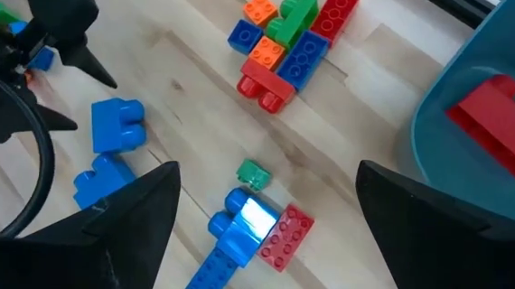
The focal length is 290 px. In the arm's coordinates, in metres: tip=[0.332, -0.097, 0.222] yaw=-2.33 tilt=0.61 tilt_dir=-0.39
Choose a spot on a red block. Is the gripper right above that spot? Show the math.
Red block: at (497, 128)
Going straight down, the gripper lands at: (307, 183)
Gap right in the image ~ 0.175 m
Gap up in the image ~ 0.048 m
Image right, in the arm's axes = (cos(yaw), sin(yaw)) = (cos(-2.33), sin(-2.33)) = (-0.688, -0.725)
Image up, in the arm's axes = (-sin(yaw), cos(yaw)) = (0.725, -0.688)
Move = gap right * image right + gap up * image up = 0.175 * (-0.688, -0.725) + 0.048 * (0.725, -0.688) = (-0.086, -0.160) m
Target = tip + move = (0.332, -0.097) + (-0.086, -0.160) = (0.246, -0.257) m
Length of the move = sqrt((-0.086)**2 + (-0.160)**2) = 0.182 m
Lined up (within 0.02 m)? 0.182 >= 0.02, so no
